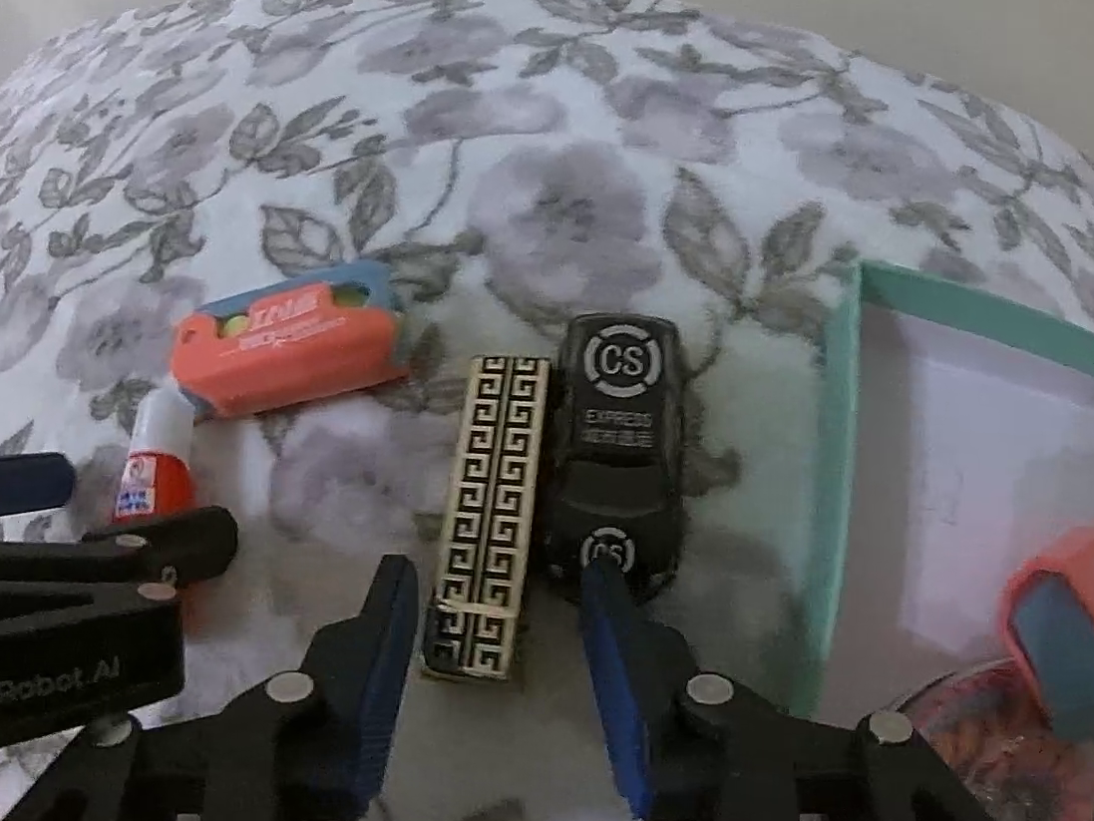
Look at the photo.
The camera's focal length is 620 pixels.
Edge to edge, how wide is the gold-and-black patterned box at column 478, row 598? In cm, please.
Roughly 1.9 cm.
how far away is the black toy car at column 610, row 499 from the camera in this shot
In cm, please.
Roughly 13.0 cm.
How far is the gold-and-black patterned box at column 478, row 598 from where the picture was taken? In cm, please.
Roughly 12.8 cm.
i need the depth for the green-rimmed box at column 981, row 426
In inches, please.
Roughly 5.5 in.
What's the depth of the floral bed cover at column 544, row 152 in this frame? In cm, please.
Roughly 21.0 cm.
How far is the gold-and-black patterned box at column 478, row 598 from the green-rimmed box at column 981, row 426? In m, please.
Roughly 0.152 m.
